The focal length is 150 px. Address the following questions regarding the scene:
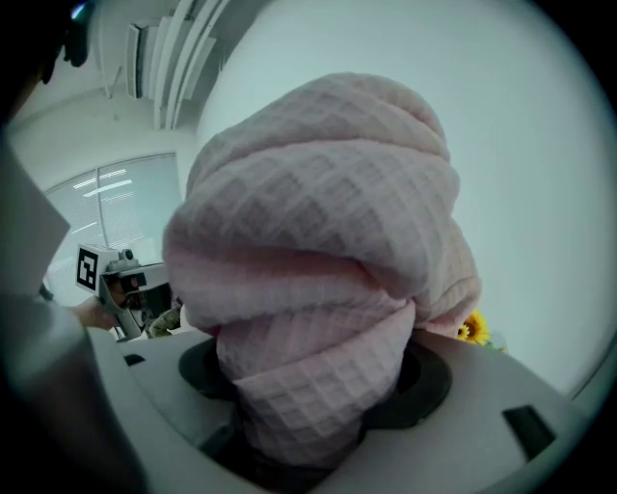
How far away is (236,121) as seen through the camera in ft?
2.166
